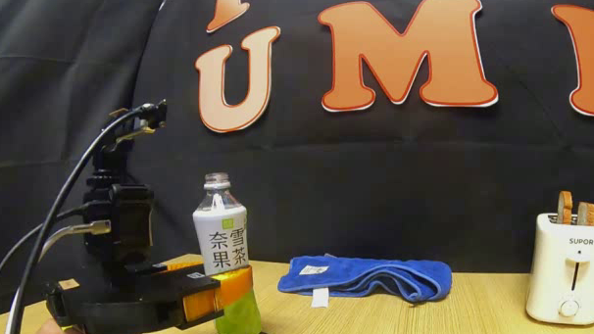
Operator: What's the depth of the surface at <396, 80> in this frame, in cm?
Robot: 58 cm
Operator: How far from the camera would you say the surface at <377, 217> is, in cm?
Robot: 59 cm
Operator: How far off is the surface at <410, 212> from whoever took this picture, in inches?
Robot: 22 in
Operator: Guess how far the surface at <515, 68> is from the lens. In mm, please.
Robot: 448 mm
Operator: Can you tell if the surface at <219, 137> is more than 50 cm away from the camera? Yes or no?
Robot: Yes
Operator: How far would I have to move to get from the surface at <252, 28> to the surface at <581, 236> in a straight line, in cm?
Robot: 89 cm
